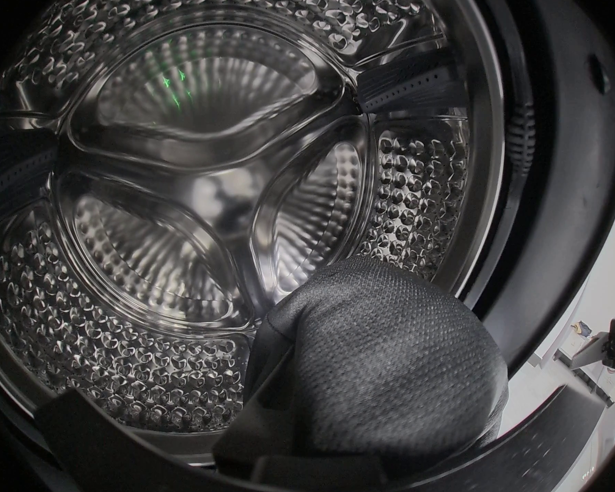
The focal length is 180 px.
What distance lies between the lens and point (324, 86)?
0.655 feet

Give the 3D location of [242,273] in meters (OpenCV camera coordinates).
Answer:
(-0.102, 0.043, 0.268)

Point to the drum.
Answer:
[191,190]

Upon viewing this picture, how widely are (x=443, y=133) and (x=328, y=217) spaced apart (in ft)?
0.721

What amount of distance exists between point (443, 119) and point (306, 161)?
0.186 m

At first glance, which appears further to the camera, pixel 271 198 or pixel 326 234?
pixel 326 234

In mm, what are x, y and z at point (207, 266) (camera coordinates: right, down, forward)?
(-147, 30, 242)

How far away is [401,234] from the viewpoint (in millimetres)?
264

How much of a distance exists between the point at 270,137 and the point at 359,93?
5.66 inches

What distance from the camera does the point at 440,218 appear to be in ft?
0.671

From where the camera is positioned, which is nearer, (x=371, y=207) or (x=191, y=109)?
(x=191, y=109)

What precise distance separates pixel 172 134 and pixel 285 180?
0.487 feet

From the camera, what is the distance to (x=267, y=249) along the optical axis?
271 millimetres

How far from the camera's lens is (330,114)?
22.0 centimetres

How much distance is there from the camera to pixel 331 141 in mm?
243

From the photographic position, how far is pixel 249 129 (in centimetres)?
17.9

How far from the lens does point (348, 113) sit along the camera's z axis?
0.230m
